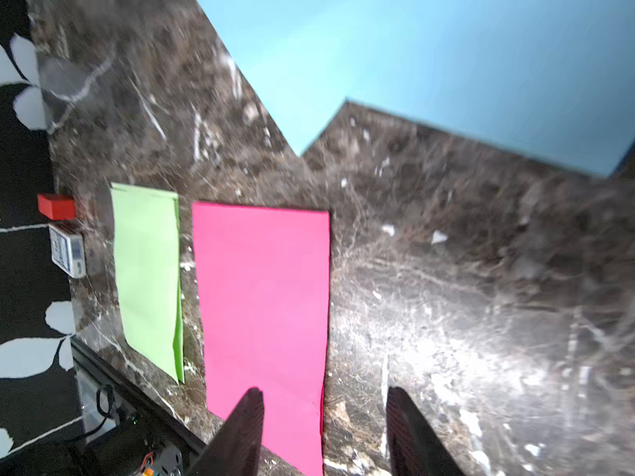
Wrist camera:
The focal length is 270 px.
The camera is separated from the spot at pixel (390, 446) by nine centimetres.
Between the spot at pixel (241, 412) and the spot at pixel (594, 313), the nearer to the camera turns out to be the spot at pixel (241, 412).
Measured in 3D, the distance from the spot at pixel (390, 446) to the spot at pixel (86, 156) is fifty centimetres.
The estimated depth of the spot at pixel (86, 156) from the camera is thirty-nine centimetres.
